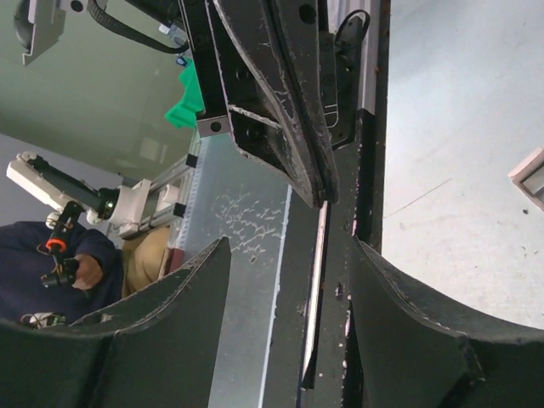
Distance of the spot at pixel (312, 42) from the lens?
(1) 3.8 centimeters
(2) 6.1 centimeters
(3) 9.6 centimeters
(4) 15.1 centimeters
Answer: 4
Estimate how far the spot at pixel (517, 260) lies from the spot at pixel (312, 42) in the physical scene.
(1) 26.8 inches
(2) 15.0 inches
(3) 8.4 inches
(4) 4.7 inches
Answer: 3
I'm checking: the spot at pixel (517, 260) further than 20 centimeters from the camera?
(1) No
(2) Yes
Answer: 2
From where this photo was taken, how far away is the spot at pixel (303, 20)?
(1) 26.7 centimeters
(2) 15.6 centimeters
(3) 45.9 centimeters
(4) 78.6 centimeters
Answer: 2
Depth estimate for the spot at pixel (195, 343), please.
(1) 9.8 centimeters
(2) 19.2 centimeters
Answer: 1
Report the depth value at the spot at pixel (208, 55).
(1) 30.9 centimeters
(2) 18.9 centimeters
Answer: 2
